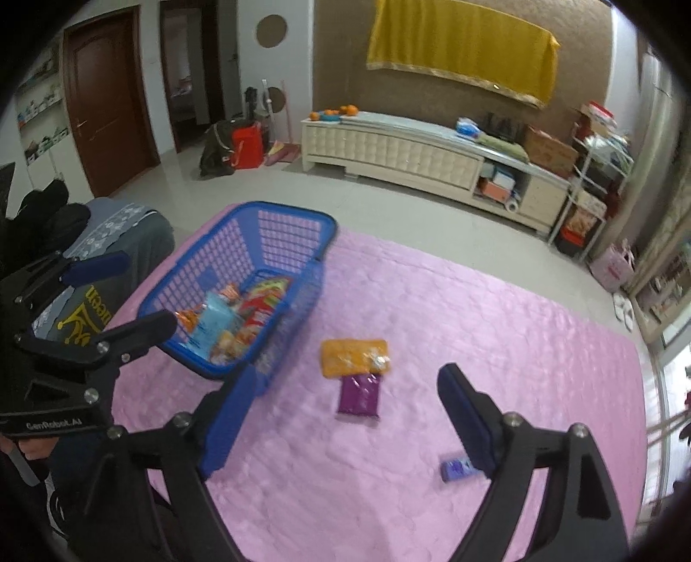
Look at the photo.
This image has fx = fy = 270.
Query: If I drew a straight line from the orange packet at (x=353, y=356) to the pink cloth at (x=476, y=303), how long would it be, in centimetres? Answer in a sentence.
Result: The actual distance between the orange packet at (x=353, y=356) and the pink cloth at (x=476, y=303) is close to 24.4 cm.
Query: For this image, determine the depth of the purple packet at (x=361, y=395). Answer in centimetres. Answer in a sentence.
Result: Measured from the camera, the purple packet at (x=361, y=395) is 31.7 cm away.
Query: the orange packet at (x=353, y=356) further than 80 cm from cam
Result: No.
Query: Estimate how far from the lens point (x=323, y=424) is. Answer in centimetres. Answer in a sentence.
Result: Measured from the camera, point (x=323, y=424) is 29.6 cm away.
Query: Measure the blue basket at (x=276, y=224) to point (x=150, y=372), straight line. Answer in centimetres. Tell me briefly.
Result: Straight-line distance, the blue basket at (x=276, y=224) to point (x=150, y=372): 31.5 cm.
Query: Would you say point (x=355, y=203) is behind the blue basket at (x=276, y=224), depth-wise, from the camera's view?
Result: Yes.
Query: How do point (x=491, y=421) and the pink cloth at (x=476, y=303) compare, which is closer to the camera? Answer in a sentence.
Result: Of the pink cloth at (x=476, y=303) and point (x=491, y=421), the one nearer the lens is point (x=491, y=421).
Query: distance camera point (x=556, y=391)
Answer in centimetres. Answer in a sentence.
Result: The estimated depth of point (x=556, y=391) from the camera is 31.3 cm.
